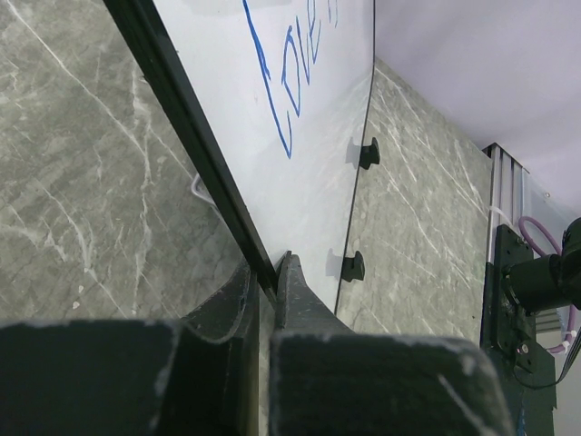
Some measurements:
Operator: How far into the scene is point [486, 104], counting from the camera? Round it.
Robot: 57 cm
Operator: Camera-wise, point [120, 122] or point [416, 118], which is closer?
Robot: point [120, 122]
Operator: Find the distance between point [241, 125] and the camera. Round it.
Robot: 10 cm
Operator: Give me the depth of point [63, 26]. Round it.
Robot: 31 cm
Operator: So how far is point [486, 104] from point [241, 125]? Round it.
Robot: 60 cm
